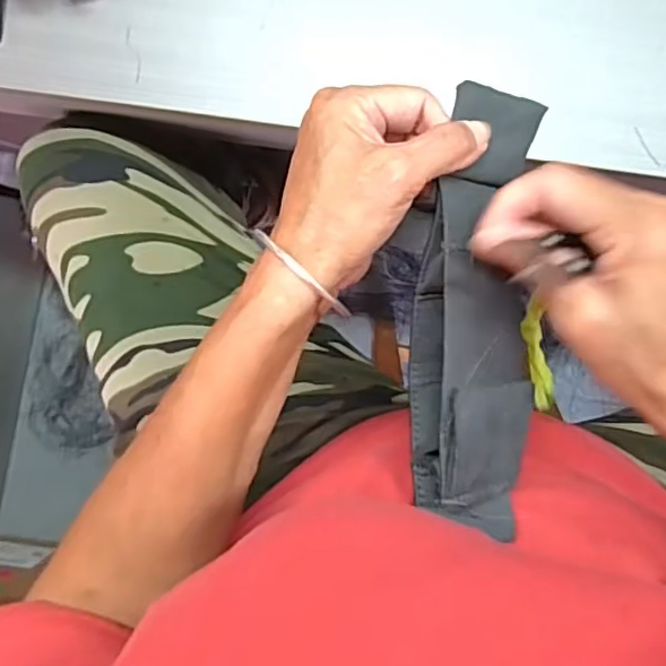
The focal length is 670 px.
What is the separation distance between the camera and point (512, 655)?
0.24 m

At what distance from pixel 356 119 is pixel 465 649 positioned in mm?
198

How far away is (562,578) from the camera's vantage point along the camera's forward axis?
10.55 inches

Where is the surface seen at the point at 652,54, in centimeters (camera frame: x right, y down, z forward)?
(21.0, -18.2, 39.9)

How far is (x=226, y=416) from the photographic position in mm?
306

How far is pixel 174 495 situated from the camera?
314 mm

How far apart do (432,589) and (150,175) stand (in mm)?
357

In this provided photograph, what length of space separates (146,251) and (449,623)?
0.33 meters

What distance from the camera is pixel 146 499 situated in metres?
0.31

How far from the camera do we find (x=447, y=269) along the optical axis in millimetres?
290

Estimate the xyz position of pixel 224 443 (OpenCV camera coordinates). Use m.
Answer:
(-0.046, 0.044, 0.313)

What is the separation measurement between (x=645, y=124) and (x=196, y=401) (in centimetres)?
32.3

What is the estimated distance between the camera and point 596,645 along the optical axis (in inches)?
9.62

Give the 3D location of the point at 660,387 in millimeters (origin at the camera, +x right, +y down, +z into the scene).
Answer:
(129, 19, 261)

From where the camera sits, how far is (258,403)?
12.52 inches

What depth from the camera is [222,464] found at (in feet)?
1.04

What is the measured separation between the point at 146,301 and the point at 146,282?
1.3 centimetres
